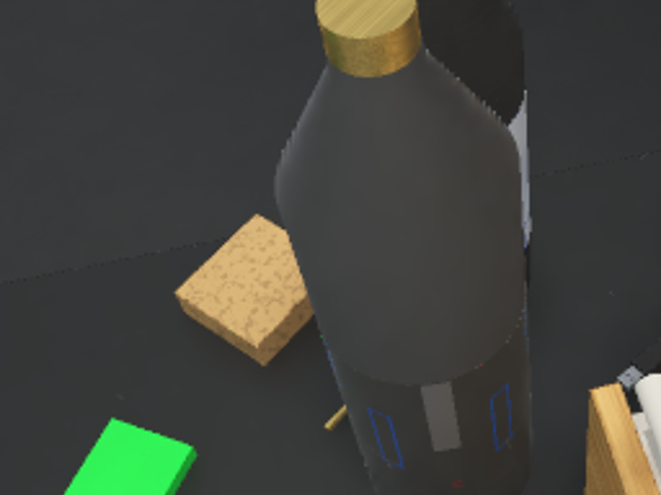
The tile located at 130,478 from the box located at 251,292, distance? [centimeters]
Somewhere around 11.9 cm.

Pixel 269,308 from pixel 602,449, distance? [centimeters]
Somewhere around 25.4 cm.

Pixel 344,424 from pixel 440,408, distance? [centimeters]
Somewhere around 16.1 cm.

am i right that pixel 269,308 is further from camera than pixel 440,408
yes

